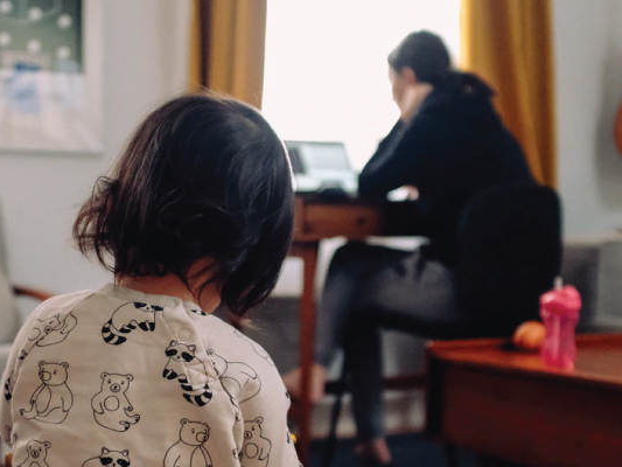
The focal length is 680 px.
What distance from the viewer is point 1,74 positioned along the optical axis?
7.08ft

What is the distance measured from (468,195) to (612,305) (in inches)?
25.5

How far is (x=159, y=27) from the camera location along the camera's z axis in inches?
92.3

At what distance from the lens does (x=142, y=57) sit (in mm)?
2336

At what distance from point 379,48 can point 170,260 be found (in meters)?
2.22

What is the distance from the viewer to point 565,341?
1.32 meters

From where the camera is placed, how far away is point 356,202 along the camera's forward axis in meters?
1.96

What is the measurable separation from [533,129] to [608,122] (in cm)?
57

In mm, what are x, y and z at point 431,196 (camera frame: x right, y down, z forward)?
(345, -106, 1950)

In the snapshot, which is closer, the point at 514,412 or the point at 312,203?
the point at 514,412

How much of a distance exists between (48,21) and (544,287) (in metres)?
1.74

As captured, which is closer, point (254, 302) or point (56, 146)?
point (254, 302)

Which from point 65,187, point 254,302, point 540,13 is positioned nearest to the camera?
point 254,302

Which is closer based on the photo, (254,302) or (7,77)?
(254,302)

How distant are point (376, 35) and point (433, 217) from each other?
107 centimetres

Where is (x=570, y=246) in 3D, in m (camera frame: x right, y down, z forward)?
(0.90, 0.05, 2.35)

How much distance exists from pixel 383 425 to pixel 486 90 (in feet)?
3.46

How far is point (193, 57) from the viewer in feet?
7.44

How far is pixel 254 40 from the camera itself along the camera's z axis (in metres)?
2.32

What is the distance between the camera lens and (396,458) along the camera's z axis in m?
2.20

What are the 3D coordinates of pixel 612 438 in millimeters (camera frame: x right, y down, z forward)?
(523, 356, 1181)

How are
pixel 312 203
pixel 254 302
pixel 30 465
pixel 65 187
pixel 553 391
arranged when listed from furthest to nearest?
1. pixel 65 187
2. pixel 312 203
3. pixel 553 391
4. pixel 254 302
5. pixel 30 465

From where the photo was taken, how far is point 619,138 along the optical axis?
299 cm
